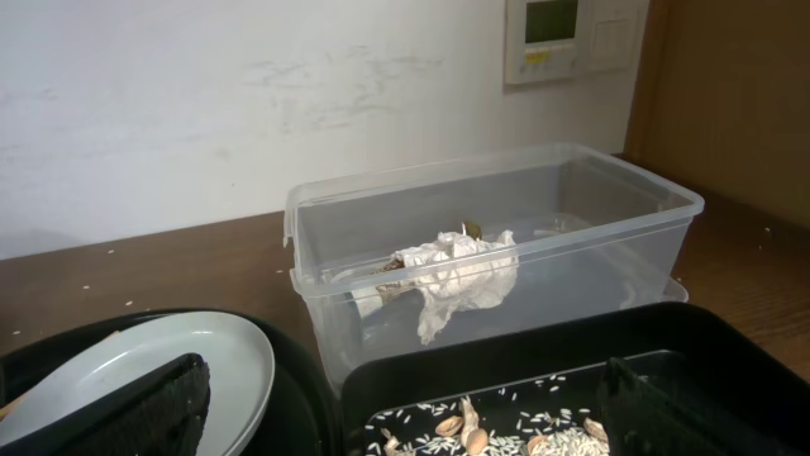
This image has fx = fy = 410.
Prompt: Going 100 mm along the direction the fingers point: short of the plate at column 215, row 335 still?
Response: yes

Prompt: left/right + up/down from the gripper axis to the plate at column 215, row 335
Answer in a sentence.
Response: It's 165 mm left and 165 mm down.

